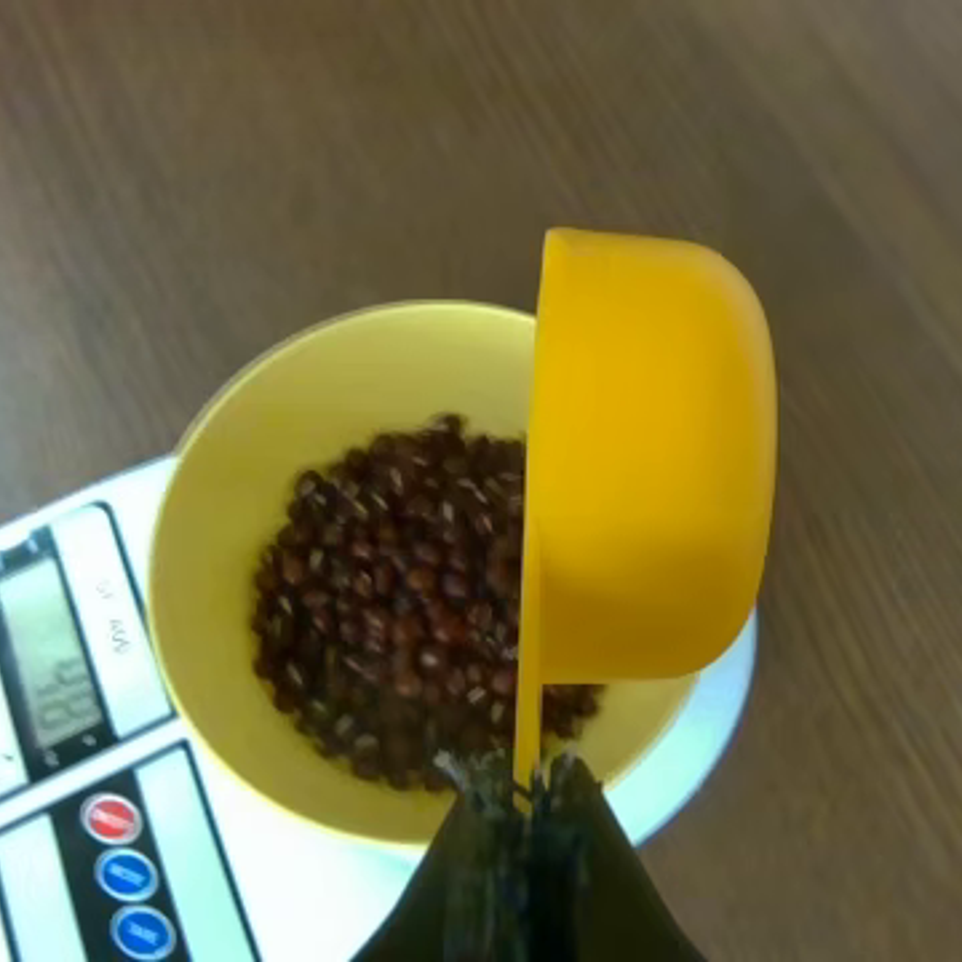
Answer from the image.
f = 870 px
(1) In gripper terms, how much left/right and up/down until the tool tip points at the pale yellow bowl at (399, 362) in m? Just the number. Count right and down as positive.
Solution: -0.036, -0.009
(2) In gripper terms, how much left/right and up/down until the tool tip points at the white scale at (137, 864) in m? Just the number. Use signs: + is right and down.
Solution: -0.101, 0.104
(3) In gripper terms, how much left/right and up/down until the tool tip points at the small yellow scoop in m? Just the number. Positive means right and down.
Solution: 0.013, -0.040
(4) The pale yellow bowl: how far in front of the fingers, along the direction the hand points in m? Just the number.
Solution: 0.134
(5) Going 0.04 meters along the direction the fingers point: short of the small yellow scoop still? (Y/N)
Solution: N
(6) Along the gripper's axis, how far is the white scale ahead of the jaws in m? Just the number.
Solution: 0.082
